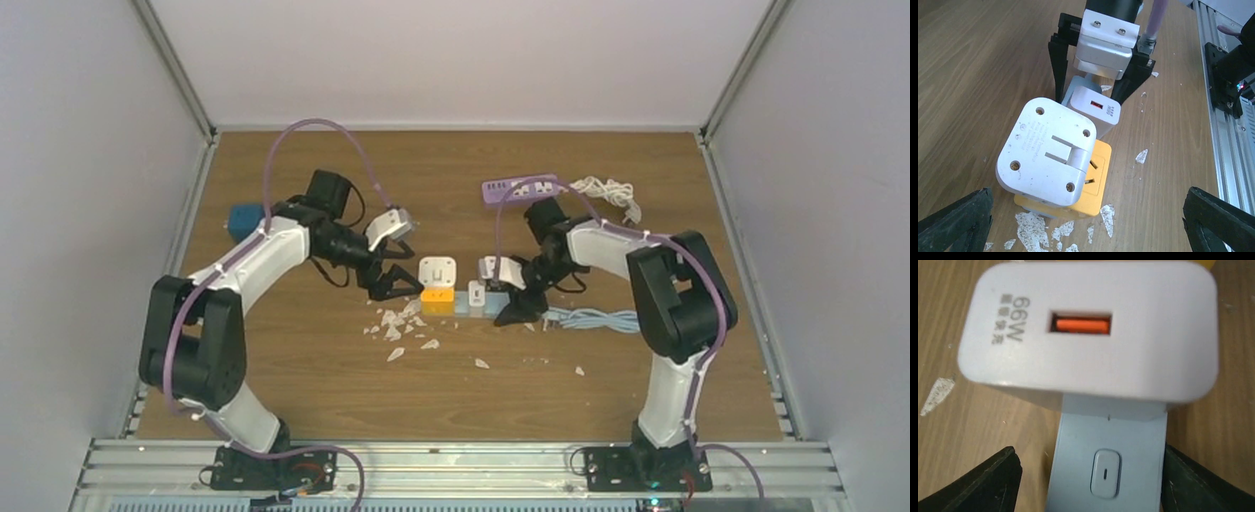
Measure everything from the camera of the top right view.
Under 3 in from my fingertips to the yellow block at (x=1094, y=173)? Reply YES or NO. YES.
